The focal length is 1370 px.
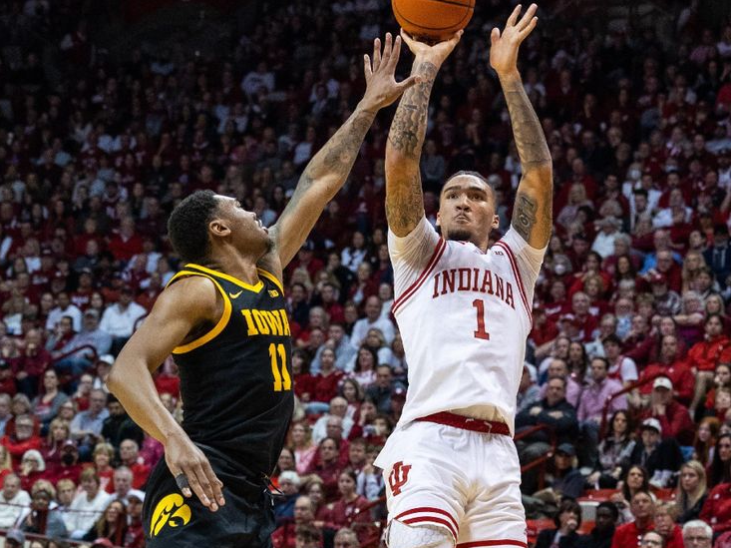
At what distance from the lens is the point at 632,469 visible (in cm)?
1131

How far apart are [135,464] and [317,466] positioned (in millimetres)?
2060

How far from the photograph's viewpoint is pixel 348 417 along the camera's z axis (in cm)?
1447

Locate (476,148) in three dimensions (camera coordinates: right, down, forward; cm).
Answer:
(157, -178, 1940)

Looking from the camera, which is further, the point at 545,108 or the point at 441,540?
the point at 545,108

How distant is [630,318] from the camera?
14.6 m

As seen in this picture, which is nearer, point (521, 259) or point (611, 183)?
point (521, 259)

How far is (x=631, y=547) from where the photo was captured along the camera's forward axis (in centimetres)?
1091

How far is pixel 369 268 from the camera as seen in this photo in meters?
17.5

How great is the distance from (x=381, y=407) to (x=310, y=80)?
383 inches

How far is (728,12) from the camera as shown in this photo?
69.9ft

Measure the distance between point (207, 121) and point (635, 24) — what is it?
23.4 ft

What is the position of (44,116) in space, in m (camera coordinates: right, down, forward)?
(-5.66, -2.78, 24.17)

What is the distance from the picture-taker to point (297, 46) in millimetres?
24290

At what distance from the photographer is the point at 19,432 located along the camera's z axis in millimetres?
16047

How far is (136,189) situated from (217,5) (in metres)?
6.27

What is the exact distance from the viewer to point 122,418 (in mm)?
15479

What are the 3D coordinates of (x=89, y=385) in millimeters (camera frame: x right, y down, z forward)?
(-3328, 1346, 16504)

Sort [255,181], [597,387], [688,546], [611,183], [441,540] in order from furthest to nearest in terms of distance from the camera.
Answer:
1. [255,181]
2. [611,183]
3. [597,387]
4. [688,546]
5. [441,540]

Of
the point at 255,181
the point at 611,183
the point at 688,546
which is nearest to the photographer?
the point at 688,546

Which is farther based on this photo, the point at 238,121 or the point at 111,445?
the point at 238,121

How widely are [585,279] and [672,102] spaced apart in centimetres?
429

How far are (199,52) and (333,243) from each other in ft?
27.4
